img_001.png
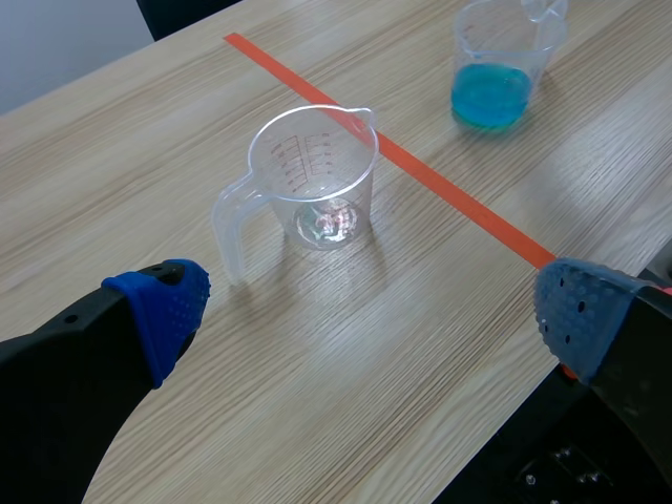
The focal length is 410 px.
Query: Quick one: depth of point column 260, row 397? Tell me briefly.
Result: 29.2 centimetres from the camera.
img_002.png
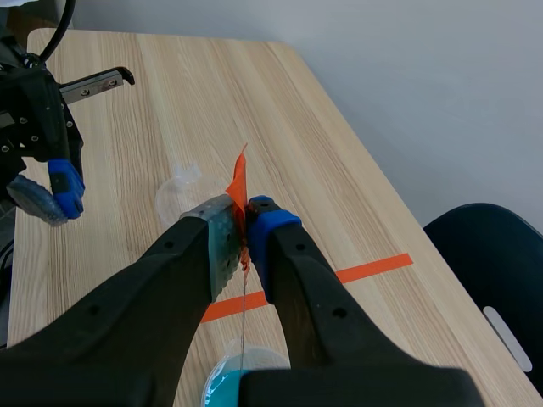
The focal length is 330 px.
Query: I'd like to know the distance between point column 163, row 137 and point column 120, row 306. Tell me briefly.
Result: I'd say 54.8 centimetres.
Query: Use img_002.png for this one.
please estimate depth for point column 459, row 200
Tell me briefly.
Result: 109.7 centimetres or so.
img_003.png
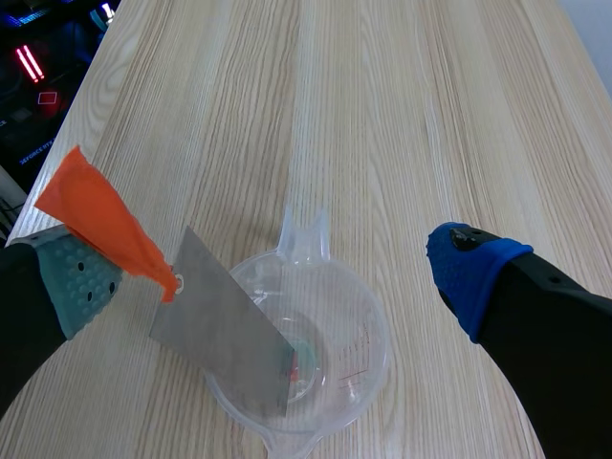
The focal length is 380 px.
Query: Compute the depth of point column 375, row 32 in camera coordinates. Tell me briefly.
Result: Roughly 46.0 centimetres from the viewpoint.
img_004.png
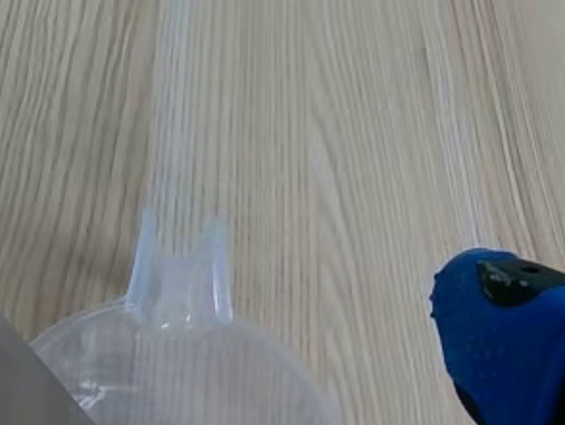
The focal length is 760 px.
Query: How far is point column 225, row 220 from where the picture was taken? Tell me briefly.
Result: It's 32.7 centimetres away.
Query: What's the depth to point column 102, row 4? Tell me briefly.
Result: Looks like 37.6 centimetres.
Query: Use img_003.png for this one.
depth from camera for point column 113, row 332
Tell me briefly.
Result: The camera is 25.6 centimetres from point column 113, row 332.
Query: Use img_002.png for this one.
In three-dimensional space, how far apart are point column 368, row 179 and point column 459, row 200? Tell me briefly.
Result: Just about 63.6 centimetres.
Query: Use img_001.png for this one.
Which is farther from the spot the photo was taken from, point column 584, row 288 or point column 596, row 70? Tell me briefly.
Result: Point column 596, row 70, it's more distant.
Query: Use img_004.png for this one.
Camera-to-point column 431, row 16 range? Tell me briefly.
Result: I'd estimate 42.5 centimetres.
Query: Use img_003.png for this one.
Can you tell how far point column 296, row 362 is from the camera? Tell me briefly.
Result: 26.1 centimetres from the camera.
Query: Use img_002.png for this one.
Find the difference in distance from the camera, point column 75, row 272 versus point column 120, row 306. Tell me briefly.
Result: Roughly 33.5 centimetres farther from the camera.
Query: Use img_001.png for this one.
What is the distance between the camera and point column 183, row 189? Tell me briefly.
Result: 40.5 centimetres from the camera.
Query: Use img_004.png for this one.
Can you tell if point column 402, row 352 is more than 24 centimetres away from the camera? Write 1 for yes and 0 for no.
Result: 1
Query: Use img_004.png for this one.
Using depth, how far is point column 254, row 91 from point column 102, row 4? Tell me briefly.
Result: Around 8.9 centimetres, point to point.
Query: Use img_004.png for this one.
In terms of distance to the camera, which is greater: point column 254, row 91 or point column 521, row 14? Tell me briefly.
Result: Point column 521, row 14 sits farther back.
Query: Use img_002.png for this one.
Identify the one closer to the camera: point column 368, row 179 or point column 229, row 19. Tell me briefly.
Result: point column 368, row 179
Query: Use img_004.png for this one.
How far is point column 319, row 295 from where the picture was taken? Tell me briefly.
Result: It's about 31.8 centimetres away.
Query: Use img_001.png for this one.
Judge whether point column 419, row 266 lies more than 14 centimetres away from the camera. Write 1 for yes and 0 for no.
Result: 1
